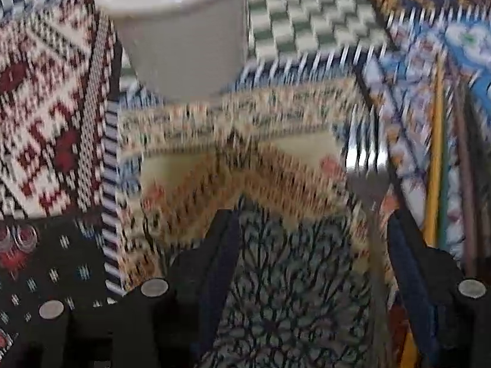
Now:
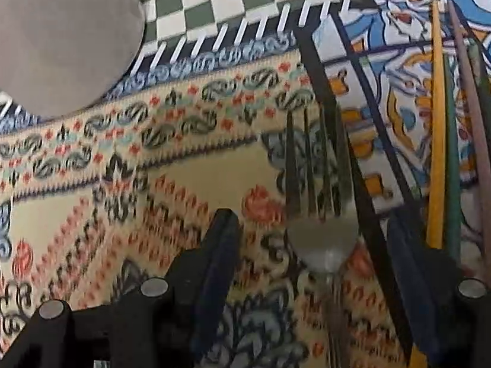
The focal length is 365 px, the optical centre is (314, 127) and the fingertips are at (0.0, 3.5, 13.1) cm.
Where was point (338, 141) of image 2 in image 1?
[379, 132]
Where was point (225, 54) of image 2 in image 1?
[306, 75]
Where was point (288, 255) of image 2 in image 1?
[347, 195]
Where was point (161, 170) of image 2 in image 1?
[267, 142]
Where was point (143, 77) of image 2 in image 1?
[250, 83]
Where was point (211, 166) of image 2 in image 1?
[300, 141]
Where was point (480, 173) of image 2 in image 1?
[462, 159]
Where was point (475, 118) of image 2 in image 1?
[461, 125]
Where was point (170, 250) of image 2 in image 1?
[274, 189]
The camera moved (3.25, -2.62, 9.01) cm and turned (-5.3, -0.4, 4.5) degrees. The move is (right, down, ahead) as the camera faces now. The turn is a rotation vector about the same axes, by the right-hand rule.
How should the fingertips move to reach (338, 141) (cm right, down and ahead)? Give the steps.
Match in image 1: (379, 132)
Lens distortion: small
Without the rotation = (379, 132) rotated by (5.3, 0.4, -4.5) degrees = (381, 93)
Shift in y = 93 - 141 = -48 px
Pixels from centre = 93 - 127 = -34 px
Depth = (focal length × move down - pixels from centre × move ahead) / shift = (365 × (-2.62) - (-34) × 9.01) / (-48) = (-956.3 - (-306.34)) / (-48) = -649.96 / (-48) = 13.5 cm
Right of the camera = (x - centre x) × depth / focal length = (338 - 314) × 13.5 / 365 = 0.9 cm
Down from the camera = (y - centre y) × depth / focal length = (141 - 127) × 13.5 / 365 = 0.5 cm
Offset = (right, down, depth) - fingertips = (0.9, 0.5, 13.5) - (0.0, 3.5, 13.1) = (0.9, -3.0, 0.4) cm
Between the fingers? no
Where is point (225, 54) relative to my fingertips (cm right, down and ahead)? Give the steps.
Match in image 1: (306, 75)
Lens distortion: small
Without the rotation = (306, 75) rotated by (5.3, 0.4, -4.5) degrees = (303, 41)
Shift in x = 303 - 225 = 78 px
Pixels from centre = 303 - 314 = -11 px
Depth = (focal length × move right - pixels from centre × move ahead) / shift = (365 × 3.25 - (-11) × 9.01) / 78 = (1186.25 - (-99.11)) / 78 = 1285.36 / 78 = 16.5 cm
Right of the camera ≈ -4.2 cm
Down from the camera ≈ -3.4 cm
Offset = (right, down, depth) - fingertips = (-4.2, -3.4, 16.5) - (0.0, 3.5, 13.1) = (-4.2, -6.9, 3.4) cm
Between the fingers? no
